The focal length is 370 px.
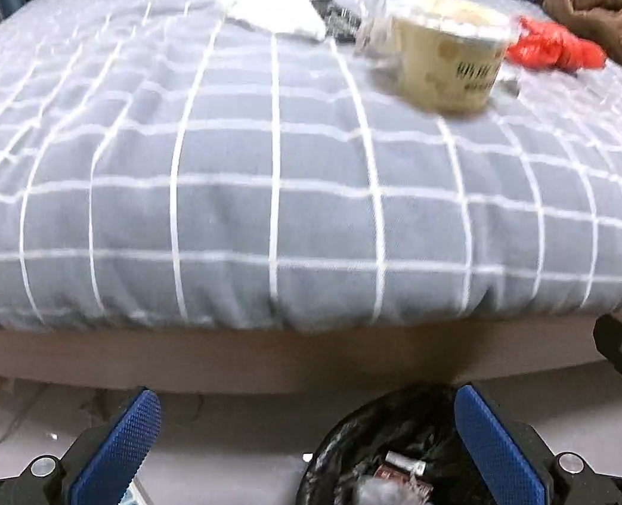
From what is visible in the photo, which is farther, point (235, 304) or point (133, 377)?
point (133, 377)

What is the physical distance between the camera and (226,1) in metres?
0.28

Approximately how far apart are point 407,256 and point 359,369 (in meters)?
0.17

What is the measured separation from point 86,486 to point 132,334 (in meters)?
0.19

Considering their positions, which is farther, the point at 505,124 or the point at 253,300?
the point at 505,124

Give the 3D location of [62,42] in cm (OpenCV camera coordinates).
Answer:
(-28.3, -25.6, 30.2)

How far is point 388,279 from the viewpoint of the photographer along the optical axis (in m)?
0.17

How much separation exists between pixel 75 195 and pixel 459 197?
0.648 feet

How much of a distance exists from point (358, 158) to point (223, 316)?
103 millimetres

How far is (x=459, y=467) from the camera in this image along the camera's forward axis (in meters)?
0.42

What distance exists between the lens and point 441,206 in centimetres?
17.5

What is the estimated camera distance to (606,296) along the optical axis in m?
0.18

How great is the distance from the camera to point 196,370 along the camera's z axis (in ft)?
0.96

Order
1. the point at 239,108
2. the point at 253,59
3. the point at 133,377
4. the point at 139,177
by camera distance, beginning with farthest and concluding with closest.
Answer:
the point at 133,377
the point at 253,59
the point at 239,108
the point at 139,177

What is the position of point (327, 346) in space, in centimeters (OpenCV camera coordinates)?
(1.2, 6.7, 25.6)

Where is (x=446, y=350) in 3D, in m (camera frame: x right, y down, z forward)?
(0.112, 0.079, 0.279)

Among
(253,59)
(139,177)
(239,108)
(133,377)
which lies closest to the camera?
(139,177)

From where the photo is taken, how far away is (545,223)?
0.17m

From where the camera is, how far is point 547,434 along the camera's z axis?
54.6 cm

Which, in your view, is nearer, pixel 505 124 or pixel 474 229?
pixel 474 229

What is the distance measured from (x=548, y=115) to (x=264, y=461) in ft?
1.96

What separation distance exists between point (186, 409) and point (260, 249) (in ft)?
1.72

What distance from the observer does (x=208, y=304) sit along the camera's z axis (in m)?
0.17
